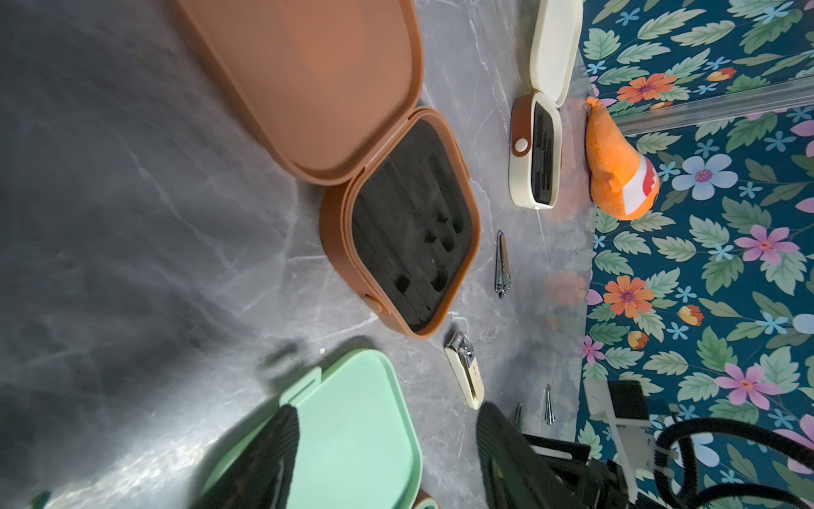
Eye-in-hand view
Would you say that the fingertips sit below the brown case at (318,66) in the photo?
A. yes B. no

A. yes

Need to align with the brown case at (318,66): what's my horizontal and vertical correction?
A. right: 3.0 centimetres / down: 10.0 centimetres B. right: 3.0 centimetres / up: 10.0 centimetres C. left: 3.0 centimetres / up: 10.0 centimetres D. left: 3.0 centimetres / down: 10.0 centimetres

C. left: 3.0 centimetres / up: 10.0 centimetres

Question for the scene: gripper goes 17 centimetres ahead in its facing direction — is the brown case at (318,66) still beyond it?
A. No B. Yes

A. No

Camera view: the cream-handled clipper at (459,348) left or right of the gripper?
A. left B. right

B. right

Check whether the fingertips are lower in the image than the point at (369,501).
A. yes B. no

B. no

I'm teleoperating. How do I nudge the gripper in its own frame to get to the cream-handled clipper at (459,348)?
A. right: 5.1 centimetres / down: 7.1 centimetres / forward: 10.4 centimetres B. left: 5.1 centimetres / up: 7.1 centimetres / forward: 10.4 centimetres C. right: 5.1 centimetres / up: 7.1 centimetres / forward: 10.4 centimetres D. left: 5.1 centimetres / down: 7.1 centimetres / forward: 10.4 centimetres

A. right: 5.1 centimetres / down: 7.1 centimetres / forward: 10.4 centimetres

